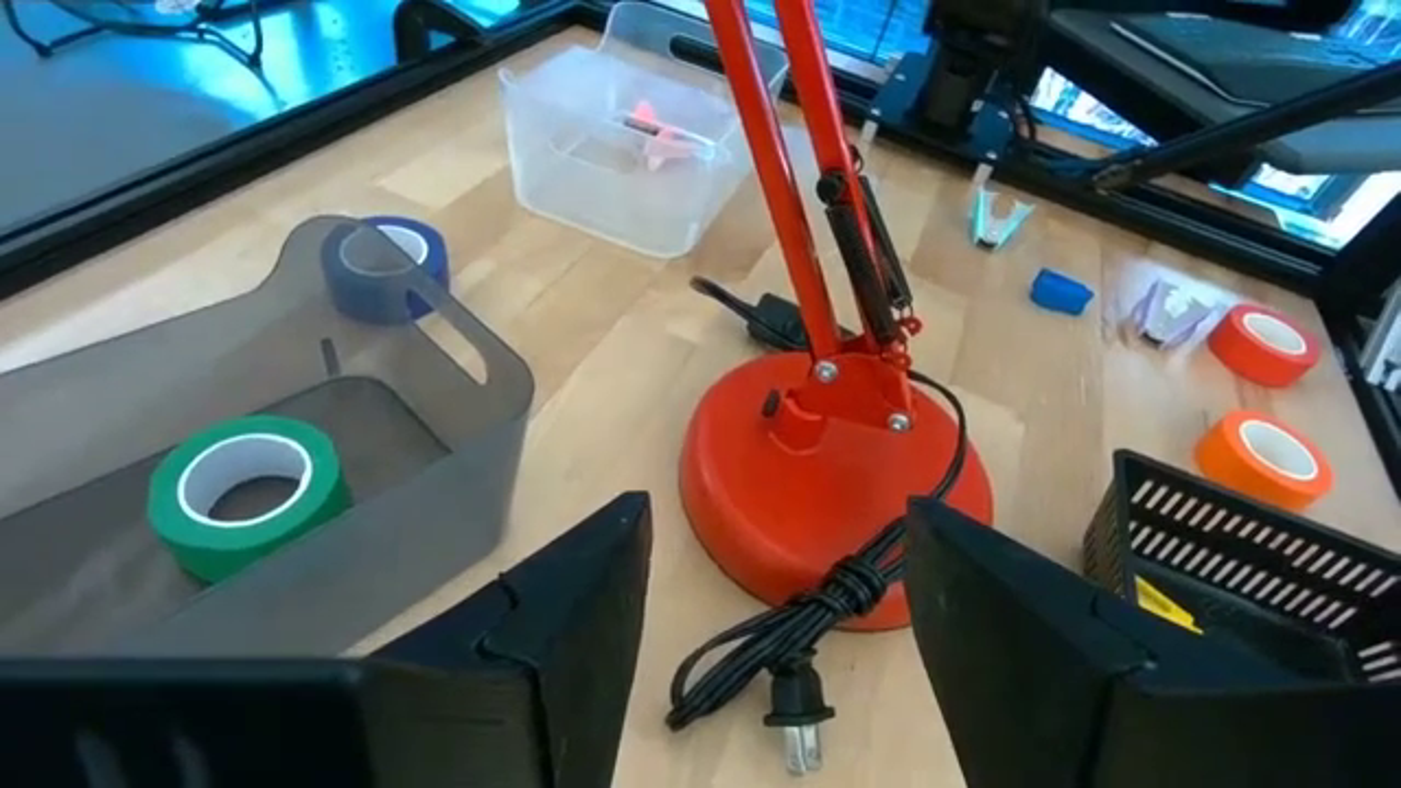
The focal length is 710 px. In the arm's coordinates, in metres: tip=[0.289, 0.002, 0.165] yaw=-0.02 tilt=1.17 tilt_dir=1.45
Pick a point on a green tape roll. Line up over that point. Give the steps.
Green tape roll: pixel (237, 487)
Spot straight below the gripper: below the picture
Error right in the picture: about -0.160 m
Error up in the picture: about 0.110 m
Picture right, in the arm's axes = (cos(yaw), sin(yaw)) = (cos(-0.02), sin(-0.02)) = (1.000, -0.020)
Picture up, in the arm's axes = (-sin(yaw), cos(yaw)) = (0.020, 1.000)
Move = error right * picture right + error up * picture up = -0.160 * (1.000, -0.020) + 0.110 * (0.020, 1.000) = (-0.158, 0.113) m
Target = tip + move = (0.289, 0.002) + (-0.158, 0.113) = (0.131, 0.115) m
Distance to move = sqrt((-0.158)^2 + 0.113^2) = 0.194 m
Already lined up (within 0.02 m)? 0.194 >= 0.02, so no
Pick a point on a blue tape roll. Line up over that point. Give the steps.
Blue tape roll: pixel (386, 261)
Spot straight below the gripper: below the picture
Error right in the picture: about -0.121 m
Error up in the picture: about 0.178 m
Picture right, in the arm's axes = (cos(yaw), sin(yaw)) = (cos(-0.02), sin(-0.02)) = (1.000, -0.020)
Picture up, in the arm's axes = (-sin(yaw), cos(yaw)) = (0.020, 1.000)
Move = error right * picture right + error up * picture up = -0.121 * (1.000, -0.020) + 0.178 * (0.020, 1.000) = (-0.117, 0.180) m
Target = tip + move = (0.289, 0.002) + (-0.117, 0.180) = (0.172, 0.182) m
Distance to move = sqrt((-0.117)^2 + 0.180^2) = 0.215 m
Already lined up (within 0.02 m)? 0.215 >= 0.02, so no
